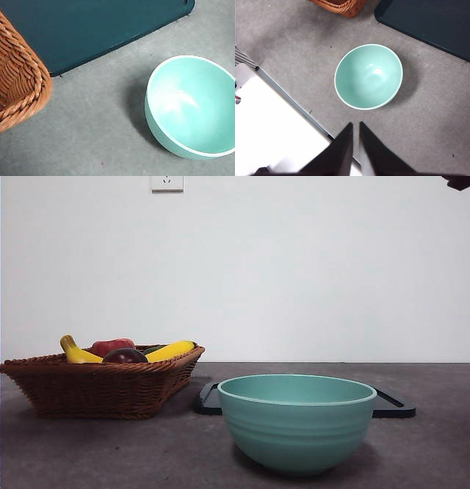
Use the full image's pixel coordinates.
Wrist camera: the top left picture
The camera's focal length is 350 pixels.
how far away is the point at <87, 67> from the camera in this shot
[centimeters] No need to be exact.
41 cm.
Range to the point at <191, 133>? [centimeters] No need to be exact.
40 cm.
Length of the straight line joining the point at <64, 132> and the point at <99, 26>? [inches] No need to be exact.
6 in.
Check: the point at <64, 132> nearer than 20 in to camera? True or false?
True.
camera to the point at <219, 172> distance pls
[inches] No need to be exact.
15 in.
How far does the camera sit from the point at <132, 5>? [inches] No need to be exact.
19 in.
